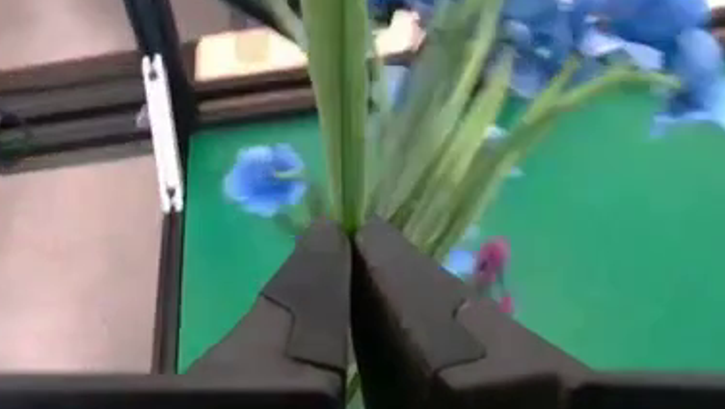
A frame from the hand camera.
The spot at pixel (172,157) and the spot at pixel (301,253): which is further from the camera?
the spot at pixel (172,157)
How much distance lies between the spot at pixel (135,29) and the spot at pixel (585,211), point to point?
roughly 17.3 in
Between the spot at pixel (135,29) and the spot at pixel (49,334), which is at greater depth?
the spot at pixel (49,334)
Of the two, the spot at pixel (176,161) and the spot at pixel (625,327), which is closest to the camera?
the spot at pixel (625,327)
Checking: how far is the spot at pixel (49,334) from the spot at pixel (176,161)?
roughly 39.0 in
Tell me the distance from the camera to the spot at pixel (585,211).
roughly 22.8 in
